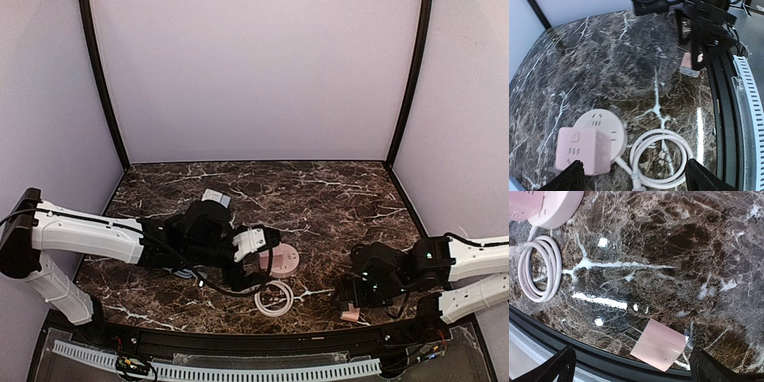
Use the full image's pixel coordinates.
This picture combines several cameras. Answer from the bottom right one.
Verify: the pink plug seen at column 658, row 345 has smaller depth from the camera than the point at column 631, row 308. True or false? True.
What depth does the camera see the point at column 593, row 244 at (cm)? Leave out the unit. 14.9
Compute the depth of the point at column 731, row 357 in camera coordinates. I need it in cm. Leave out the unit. 11.9
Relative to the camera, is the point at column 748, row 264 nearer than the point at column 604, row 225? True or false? True.
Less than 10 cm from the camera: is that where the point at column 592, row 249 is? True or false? False.
